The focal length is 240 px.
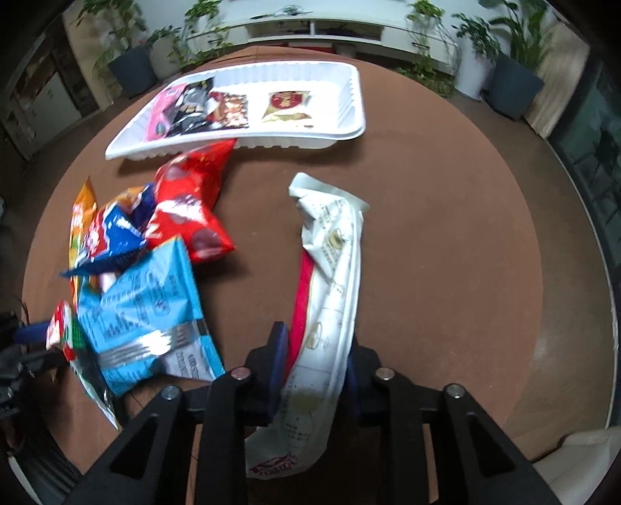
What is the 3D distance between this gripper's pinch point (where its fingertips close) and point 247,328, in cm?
4.3

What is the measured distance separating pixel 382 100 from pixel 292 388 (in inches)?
12.80

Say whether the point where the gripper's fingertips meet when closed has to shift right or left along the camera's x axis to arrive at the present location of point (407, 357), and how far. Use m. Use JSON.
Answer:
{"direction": "right", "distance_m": 0.059}

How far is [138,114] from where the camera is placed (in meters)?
0.196

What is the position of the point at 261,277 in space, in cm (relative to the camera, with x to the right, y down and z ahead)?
(-3.4, 0.6, 15.5)

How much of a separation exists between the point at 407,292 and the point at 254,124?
0.226 metres

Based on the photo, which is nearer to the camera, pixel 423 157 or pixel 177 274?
pixel 177 274

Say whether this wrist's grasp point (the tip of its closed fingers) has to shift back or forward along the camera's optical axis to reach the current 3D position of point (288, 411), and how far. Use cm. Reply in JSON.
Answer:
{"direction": "back", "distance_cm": 4.3}

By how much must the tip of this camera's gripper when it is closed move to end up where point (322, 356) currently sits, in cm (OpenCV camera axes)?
(0.3, -0.1, -3.8)

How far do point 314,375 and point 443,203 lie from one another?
0.579ft

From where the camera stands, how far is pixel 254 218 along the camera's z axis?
17.3 centimetres

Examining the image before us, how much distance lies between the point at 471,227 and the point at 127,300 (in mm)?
257

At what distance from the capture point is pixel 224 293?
5.94 inches

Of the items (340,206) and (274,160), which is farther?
(274,160)

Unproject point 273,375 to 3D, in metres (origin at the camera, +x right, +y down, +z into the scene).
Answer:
(-0.014, 0.038, 0.078)

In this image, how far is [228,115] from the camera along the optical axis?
200 mm

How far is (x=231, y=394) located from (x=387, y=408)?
4.8 cm

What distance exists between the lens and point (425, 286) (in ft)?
0.499

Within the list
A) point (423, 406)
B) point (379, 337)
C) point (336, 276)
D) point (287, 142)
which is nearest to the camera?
point (423, 406)

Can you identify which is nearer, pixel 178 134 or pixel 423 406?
pixel 423 406

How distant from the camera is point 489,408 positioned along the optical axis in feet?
0.374

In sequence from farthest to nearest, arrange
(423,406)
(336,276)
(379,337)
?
(379,337) > (336,276) > (423,406)

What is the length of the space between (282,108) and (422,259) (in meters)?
0.208

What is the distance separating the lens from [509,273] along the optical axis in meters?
0.154

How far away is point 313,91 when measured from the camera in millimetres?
252

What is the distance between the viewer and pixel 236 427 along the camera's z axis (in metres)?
0.053

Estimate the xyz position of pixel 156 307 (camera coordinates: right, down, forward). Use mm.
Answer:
(-85, 21, 109)
